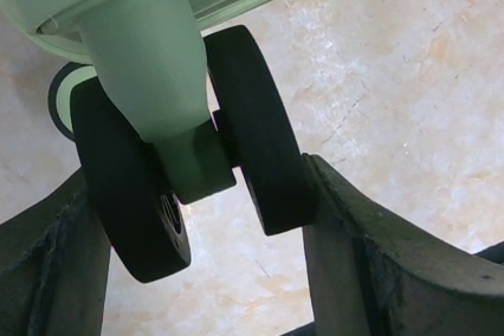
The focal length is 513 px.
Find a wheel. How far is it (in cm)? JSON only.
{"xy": [256, 129], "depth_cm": 11.3}
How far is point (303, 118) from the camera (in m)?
0.381
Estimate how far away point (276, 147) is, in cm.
11.2
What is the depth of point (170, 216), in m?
0.122
